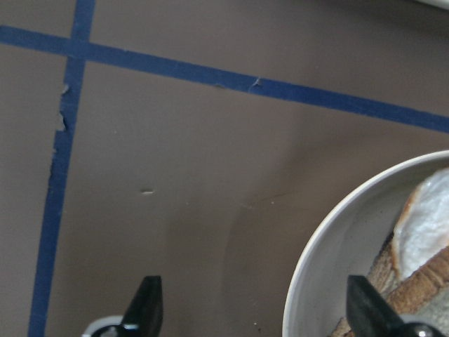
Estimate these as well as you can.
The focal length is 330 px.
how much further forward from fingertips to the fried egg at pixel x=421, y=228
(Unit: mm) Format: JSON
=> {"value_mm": 25}
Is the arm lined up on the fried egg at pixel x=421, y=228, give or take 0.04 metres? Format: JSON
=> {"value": false}
